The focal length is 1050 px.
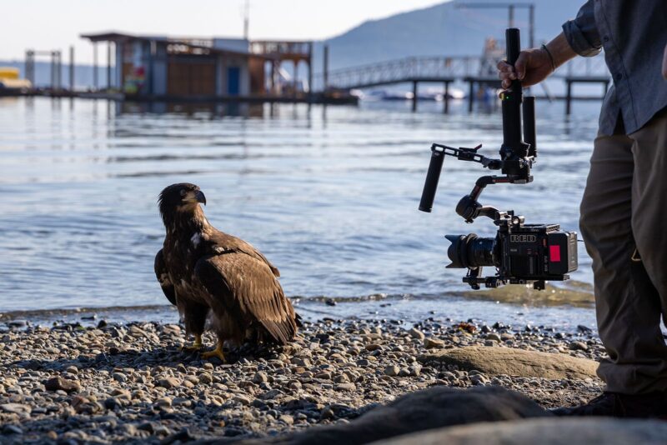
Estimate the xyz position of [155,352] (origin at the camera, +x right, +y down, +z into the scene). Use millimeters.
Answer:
(-1072, 786, 6336)

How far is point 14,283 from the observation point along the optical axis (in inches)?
366

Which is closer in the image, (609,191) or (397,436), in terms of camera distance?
(397,436)

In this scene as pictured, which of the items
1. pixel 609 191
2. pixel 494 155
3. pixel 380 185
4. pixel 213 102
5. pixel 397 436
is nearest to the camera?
pixel 397 436

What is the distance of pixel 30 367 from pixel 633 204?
345 centimetres

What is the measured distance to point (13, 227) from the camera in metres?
12.6

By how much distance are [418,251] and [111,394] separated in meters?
7.26

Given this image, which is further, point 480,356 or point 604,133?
point 480,356

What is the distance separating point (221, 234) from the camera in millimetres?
6320

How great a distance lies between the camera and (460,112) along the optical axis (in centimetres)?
7038

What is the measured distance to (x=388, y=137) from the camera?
36594 millimetres

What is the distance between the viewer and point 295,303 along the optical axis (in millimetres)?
8844

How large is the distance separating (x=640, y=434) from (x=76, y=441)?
2.50 metres

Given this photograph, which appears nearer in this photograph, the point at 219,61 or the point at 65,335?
the point at 65,335

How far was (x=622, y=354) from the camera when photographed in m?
4.04

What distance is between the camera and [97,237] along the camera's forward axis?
12062mm

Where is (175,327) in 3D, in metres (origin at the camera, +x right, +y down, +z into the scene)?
(-1.10, 0.74, 7.33)

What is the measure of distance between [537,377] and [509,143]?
1538 millimetres

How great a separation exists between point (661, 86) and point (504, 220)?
3.32 ft

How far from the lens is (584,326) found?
8.04 meters

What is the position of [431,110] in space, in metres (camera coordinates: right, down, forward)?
(7.37, -8.43, 79.12)

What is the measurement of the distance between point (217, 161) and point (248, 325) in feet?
58.2

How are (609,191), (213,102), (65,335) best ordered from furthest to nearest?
1. (213,102)
2. (65,335)
3. (609,191)
